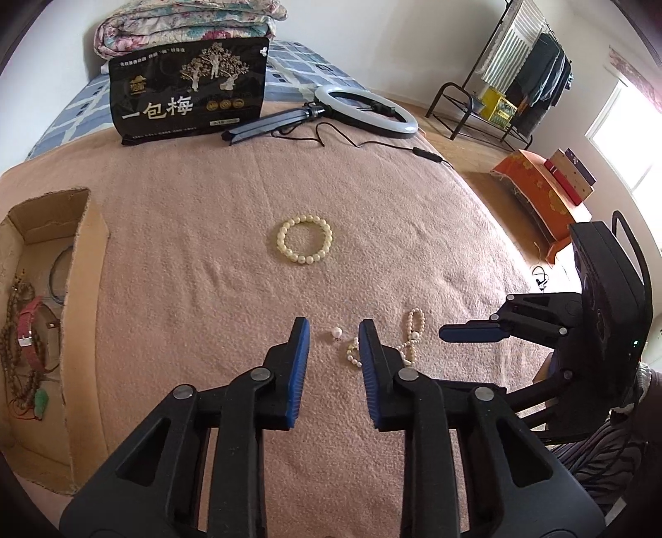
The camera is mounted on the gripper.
**Which of the single pearl earring near [336, 332] and the point at [518, 234] is the camera farther from?
A) the point at [518, 234] B) the single pearl earring near [336, 332]**
A

**Who's farther from the camera here, the black snack bag near [188, 93] or the orange box near [538, 190]?
A) the black snack bag B) the orange box**
B

**closer to camera: the point at [388, 375] or the point at [273, 256]?
A) the point at [388, 375] B) the point at [273, 256]**
A

**distance camera the point at [524, 182]
A) 0.635 m B) 1.228 m C) 2.372 m**
B

**Give the depth of the point at [247, 266] relative to the camera.
A) 0.128 m B) 0.229 m C) 0.072 m**
B

**Give me the range from the camera to the point at [166, 211].
A) 0.233 m B) 0.124 m C) 0.066 m**
A

**Give me the range from the camera to the point at [332, 307].
A) 0.411 m B) 0.230 m C) 0.129 m**
B

**Tell me the distance between the black snack bag near [188, 93] and the orange box near [538, 190].
A) 1.744 m B) 5.248 m C) 3.025 m D) 9.105 m**
A

